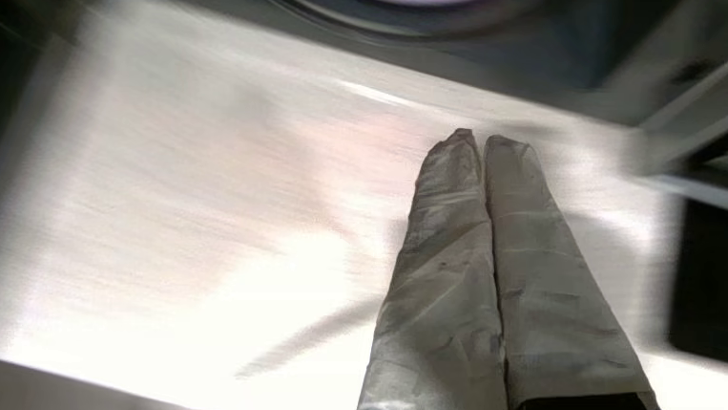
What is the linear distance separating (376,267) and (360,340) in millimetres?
46

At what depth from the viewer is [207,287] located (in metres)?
0.393

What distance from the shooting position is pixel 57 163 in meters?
0.408

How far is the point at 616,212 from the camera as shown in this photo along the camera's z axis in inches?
15.71

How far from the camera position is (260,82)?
0.417m

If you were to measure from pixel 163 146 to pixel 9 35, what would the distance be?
0.398ft

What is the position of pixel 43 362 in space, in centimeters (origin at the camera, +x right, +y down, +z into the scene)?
(-18.8, 9.3, 38.5)

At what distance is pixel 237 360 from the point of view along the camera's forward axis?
38.4 centimetres

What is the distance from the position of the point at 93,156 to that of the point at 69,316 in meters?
0.100

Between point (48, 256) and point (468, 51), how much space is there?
0.283 m

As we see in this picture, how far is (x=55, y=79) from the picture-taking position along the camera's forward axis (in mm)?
418

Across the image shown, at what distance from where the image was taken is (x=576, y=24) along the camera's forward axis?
1.160ft

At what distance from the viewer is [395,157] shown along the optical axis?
40.7cm

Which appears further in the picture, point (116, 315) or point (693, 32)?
point (116, 315)

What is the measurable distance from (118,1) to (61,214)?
0.468 ft

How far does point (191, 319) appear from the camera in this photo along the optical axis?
1.276 ft

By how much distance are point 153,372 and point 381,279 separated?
14.6cm

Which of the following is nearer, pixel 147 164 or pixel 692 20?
pixel 692 20

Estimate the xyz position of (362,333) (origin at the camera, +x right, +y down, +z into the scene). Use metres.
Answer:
(0.000, 0.079, 0.386)

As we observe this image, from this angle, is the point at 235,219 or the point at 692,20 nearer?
the point at 692,20

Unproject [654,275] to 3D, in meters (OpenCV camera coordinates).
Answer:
(0.191, 0.046, 0.392)
